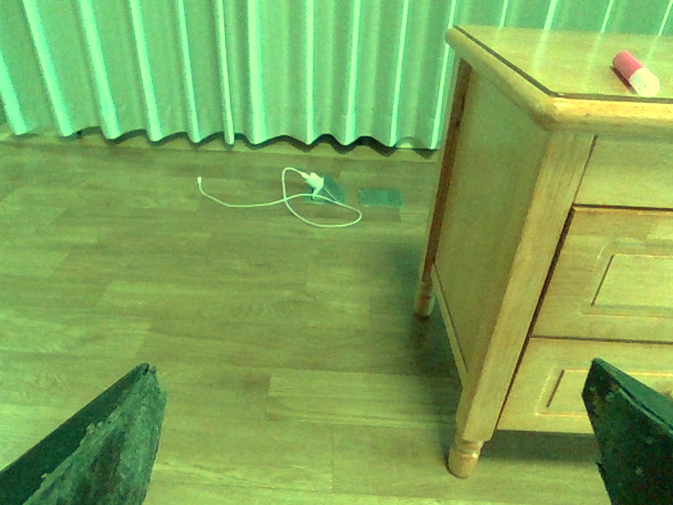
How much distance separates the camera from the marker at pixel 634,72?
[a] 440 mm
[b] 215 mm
[a]
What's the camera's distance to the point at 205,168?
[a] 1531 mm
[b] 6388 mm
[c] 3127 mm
[a]
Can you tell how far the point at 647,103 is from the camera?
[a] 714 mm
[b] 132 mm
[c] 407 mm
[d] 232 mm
[c]
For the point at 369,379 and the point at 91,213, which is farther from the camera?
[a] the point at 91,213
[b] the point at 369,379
[a]
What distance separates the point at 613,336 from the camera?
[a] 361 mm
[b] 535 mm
[b]
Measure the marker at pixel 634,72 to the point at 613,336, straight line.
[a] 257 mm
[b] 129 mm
[a]
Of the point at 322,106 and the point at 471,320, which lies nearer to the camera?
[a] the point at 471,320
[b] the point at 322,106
[a]
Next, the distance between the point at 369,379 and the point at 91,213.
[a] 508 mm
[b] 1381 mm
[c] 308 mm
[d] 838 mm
[d]
